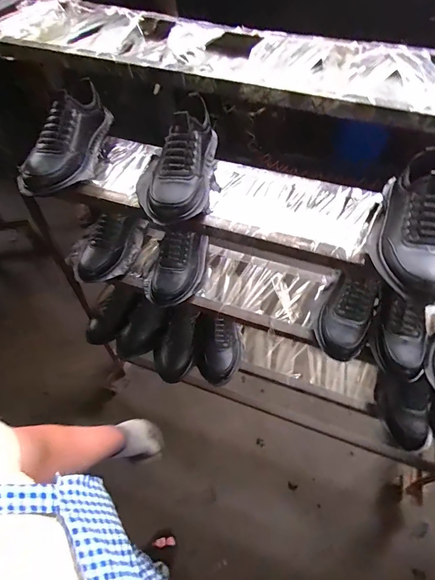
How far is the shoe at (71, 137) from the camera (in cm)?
69.0
